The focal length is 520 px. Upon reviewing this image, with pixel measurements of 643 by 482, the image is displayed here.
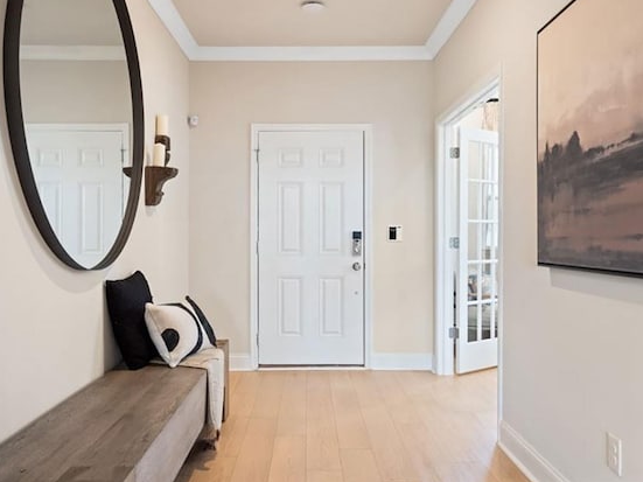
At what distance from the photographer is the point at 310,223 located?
161 inches

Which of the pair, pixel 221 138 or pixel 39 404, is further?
pixel 221 138

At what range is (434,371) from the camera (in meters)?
4.01

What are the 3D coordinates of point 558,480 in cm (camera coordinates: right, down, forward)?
(94, 95, 208)

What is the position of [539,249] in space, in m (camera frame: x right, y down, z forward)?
(0.91, 0.03, 2.18)

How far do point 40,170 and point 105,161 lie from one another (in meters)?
0.59

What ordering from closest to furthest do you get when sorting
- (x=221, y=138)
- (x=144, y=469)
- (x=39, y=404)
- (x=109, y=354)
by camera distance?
(x=144, y=469) → (x=39, y=404) → (x=109, y=354) → (x=221, y=138)

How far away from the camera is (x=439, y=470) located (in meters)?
2.38

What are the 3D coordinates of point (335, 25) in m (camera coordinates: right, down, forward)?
(0.10, -1.50, 3.58)

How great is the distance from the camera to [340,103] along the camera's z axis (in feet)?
13.4

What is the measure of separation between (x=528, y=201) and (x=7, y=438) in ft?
7.13

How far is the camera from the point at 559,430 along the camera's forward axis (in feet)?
6.84

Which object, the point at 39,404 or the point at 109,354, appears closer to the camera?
the point at 39,404

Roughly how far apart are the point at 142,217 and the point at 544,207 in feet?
6.76

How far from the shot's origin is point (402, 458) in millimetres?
2508

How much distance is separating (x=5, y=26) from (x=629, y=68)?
6.19ft

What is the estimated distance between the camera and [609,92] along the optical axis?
65.9 inches

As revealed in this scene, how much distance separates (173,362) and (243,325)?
5.70ft

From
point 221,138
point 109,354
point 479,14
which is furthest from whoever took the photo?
point 221,138

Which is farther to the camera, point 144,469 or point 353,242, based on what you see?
point 353,242

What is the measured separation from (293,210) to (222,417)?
1.80 m

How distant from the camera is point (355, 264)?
4.09m

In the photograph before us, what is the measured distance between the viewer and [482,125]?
15.7 feet
